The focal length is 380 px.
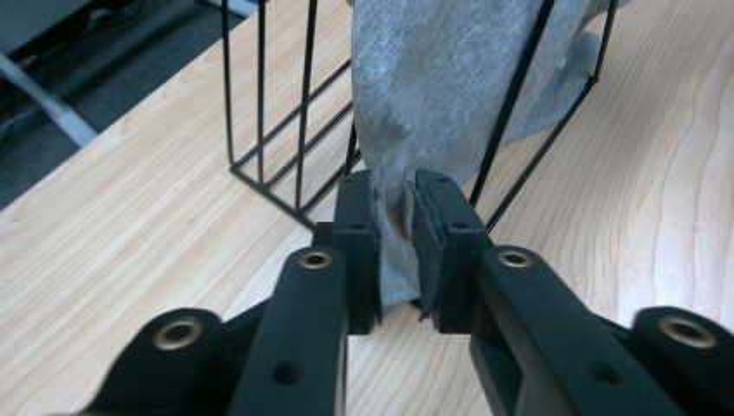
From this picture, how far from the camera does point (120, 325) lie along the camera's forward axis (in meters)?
0.21

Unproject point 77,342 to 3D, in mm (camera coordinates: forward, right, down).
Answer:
(205, -159, 74)

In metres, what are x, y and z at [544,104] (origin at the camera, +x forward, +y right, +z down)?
(0.238, 0.113, -0.066)

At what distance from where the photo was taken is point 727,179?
0.20 meters

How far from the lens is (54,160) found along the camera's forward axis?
1.23 m

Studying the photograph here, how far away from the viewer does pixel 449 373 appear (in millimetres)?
172

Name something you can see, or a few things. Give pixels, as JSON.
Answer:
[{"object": "grey cloth", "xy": [450, 96]}]

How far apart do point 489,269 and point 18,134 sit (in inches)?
70.44

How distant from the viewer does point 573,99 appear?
0.24 meters

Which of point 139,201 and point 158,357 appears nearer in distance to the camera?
point 158,357

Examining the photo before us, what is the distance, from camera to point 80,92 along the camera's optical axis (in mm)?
1395

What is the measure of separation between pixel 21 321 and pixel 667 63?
17.12 inches

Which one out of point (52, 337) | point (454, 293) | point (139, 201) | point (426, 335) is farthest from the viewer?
point (139, 201)

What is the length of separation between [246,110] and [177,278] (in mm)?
133

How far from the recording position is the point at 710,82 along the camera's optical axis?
0.779ft

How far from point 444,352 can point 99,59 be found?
6.031 ft

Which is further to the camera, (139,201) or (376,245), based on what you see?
(139,201)

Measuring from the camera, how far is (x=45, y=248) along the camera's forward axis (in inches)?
9.47
